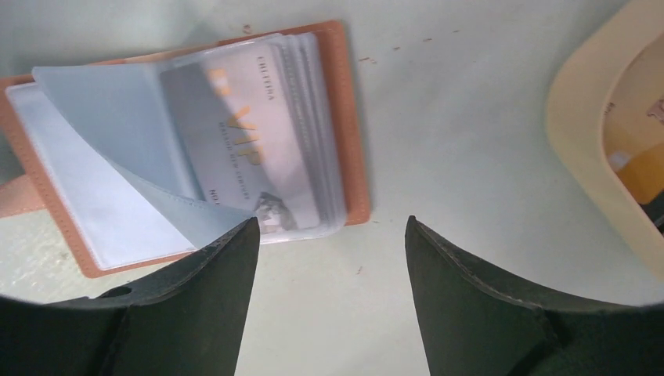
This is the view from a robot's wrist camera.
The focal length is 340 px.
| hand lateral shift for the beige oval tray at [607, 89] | right 112 millimeters |
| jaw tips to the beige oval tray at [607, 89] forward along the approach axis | 35 millimeters |
